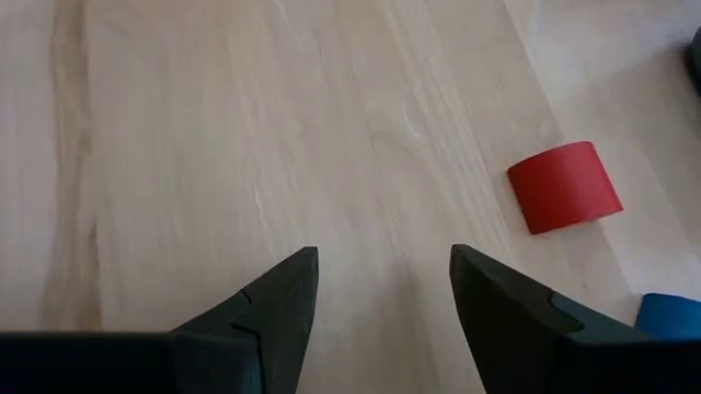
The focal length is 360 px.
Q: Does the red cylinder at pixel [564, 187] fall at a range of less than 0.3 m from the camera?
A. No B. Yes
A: B
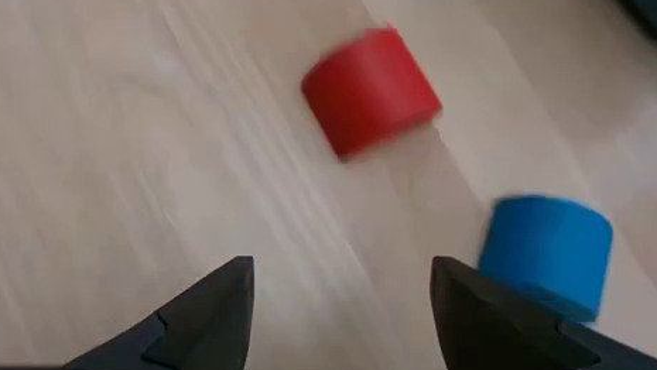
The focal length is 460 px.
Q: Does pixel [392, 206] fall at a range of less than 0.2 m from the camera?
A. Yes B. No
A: A
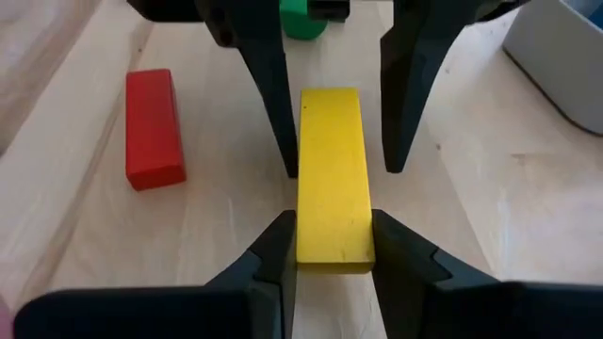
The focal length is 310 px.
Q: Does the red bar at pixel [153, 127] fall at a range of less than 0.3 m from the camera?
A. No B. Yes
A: B
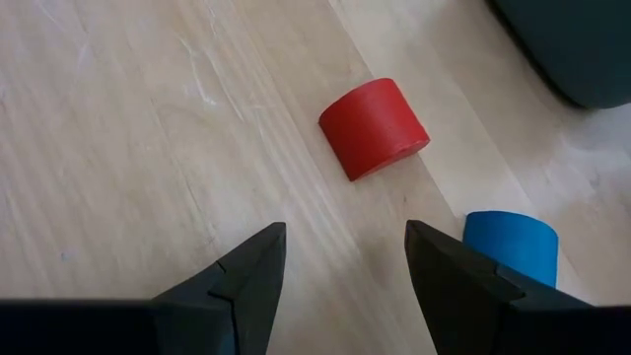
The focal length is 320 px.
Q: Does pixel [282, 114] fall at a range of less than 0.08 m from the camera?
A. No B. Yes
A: A
